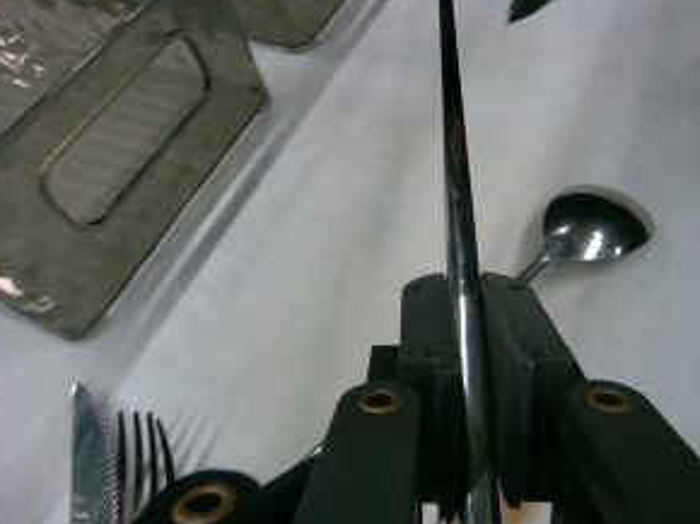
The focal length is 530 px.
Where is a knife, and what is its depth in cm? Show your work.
Location: (95, 481)
Opposite edges: (73, 476), (114, 476)
Span in the image = 114 - 73 = 41 px
Real span ≈ 1.3 cm
Depth = focal length * real span / span in the image = 530 * 1.3 / 41 = 16.8 cm
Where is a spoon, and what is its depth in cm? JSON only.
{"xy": [599, 225], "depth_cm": 19.4}
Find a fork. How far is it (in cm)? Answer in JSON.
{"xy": [150, 467], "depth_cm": 17.7}
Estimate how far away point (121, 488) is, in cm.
17.3
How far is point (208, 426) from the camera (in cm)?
18.4
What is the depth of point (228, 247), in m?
0.223
